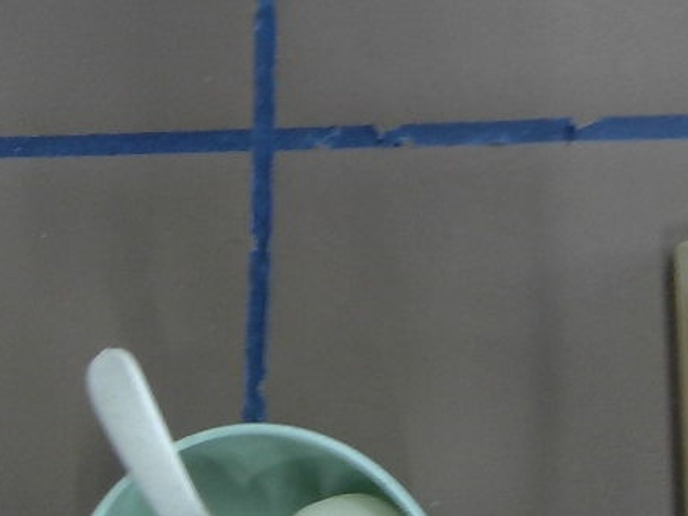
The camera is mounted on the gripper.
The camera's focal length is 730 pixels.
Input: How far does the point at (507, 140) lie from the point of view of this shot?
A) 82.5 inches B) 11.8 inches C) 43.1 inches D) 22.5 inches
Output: B
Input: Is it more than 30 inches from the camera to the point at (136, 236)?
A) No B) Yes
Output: A
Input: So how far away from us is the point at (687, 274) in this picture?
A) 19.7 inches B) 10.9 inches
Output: B
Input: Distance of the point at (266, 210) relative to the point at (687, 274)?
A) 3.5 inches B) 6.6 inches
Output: B
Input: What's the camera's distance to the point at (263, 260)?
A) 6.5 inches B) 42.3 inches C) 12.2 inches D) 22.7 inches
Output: C
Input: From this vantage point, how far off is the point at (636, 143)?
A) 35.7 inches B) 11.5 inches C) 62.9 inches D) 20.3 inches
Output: B
